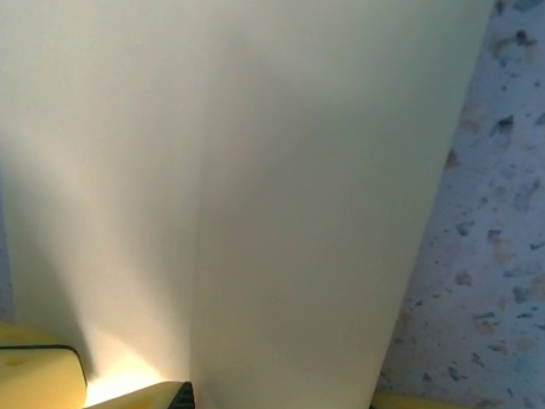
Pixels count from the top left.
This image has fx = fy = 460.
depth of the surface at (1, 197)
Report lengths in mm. 103
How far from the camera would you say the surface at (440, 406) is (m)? 0.074
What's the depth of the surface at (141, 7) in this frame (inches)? 3.0
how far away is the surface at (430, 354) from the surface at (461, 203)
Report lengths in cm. 2.7
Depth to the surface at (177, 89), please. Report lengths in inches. 3.0
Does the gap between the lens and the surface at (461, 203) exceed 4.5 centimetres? yes
